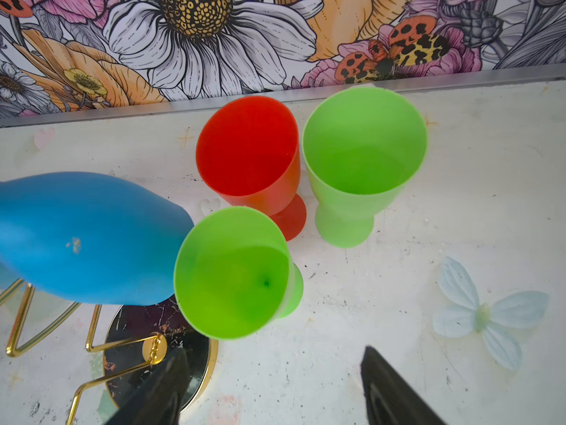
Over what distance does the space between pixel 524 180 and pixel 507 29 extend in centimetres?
18.5

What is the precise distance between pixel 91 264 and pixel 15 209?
3.7 cm

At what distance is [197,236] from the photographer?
174mm

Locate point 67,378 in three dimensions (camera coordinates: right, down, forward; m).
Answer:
(-0.311, 0.223, 0.316)

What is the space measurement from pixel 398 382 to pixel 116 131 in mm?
550

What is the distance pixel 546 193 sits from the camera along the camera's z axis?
29.7cm

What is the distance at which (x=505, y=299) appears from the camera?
26.8 cm

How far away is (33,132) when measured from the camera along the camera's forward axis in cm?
48.7

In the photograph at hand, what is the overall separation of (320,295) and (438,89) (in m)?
0.329

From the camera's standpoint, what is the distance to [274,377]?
0.909 ft

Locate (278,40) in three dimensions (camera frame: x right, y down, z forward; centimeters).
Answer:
(-0.7, -23.1, 35.4)

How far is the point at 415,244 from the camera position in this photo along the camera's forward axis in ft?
0.985

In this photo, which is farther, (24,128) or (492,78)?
(24,128)

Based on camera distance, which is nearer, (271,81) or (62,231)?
(62,231)

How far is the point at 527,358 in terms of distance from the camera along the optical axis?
0.248m

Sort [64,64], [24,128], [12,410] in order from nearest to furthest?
1. [12,410]
2. [64,64]
3. [24,128]

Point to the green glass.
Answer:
(230, 272)

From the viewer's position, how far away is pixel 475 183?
1.026 ft
